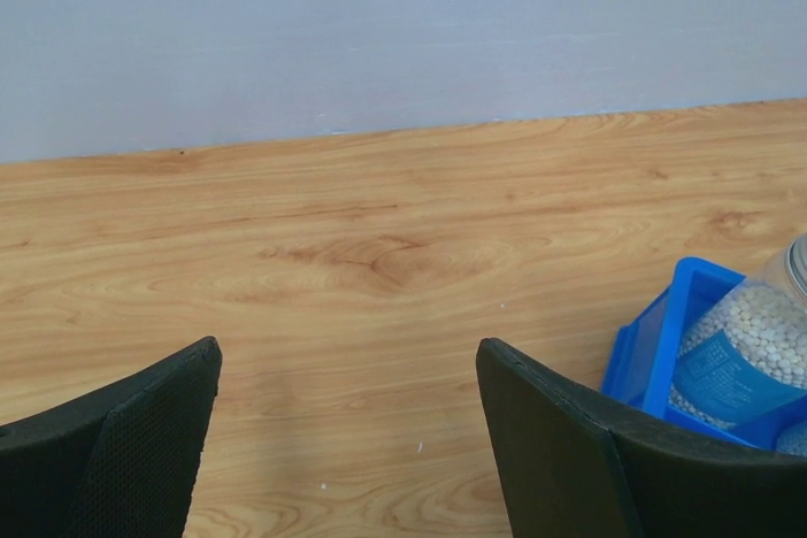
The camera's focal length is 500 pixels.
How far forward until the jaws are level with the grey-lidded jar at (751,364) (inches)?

1.8 inches

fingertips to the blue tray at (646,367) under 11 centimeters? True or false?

false

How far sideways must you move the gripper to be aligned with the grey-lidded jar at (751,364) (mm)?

199 millimeters to the right

